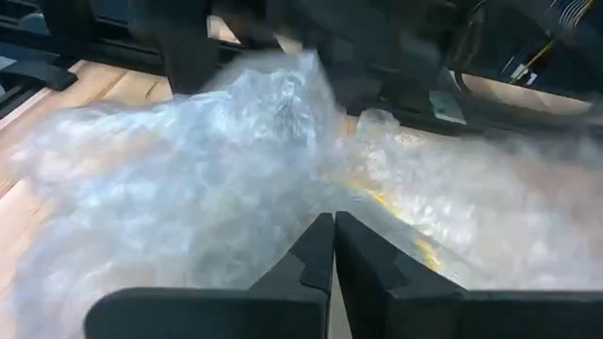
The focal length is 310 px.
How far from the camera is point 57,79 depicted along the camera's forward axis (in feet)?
0.971

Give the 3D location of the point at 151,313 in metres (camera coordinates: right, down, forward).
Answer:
(-0.017, 0.016, 0.034)

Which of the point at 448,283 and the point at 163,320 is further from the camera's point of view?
the point at 448,283

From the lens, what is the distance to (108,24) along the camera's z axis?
1.048 feet

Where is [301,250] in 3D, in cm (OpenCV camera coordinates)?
(0.0, 1.9, 7.3)

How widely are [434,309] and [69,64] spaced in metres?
0.403

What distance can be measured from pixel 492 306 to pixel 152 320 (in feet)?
0.127

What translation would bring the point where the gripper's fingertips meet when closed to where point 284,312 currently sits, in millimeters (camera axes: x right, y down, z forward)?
(-13, -3, -75)

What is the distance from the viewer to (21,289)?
19.0 centimetres

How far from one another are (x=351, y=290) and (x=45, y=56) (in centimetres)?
39.4

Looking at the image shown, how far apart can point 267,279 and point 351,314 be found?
0.035 metres

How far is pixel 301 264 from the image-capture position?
2.62 inches

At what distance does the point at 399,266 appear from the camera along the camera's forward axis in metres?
0.066

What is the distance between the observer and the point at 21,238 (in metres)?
0.210

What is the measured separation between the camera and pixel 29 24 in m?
0.309

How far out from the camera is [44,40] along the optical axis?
30.9 centimetres

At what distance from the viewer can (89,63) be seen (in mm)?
331

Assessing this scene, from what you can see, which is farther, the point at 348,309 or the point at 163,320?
the point at 348,309

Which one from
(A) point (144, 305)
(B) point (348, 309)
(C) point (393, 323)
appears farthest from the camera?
(B) point (348, 309)

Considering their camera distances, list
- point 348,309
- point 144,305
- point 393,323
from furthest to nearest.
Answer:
point 348,309 → point 393,323 → point 144,305

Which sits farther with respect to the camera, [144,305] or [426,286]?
[426,286]

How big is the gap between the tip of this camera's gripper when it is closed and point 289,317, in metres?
0.076

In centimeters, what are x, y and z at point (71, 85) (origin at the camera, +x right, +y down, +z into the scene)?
(-23.3, -8.7, 30.4)

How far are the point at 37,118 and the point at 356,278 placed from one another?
12.69 inches
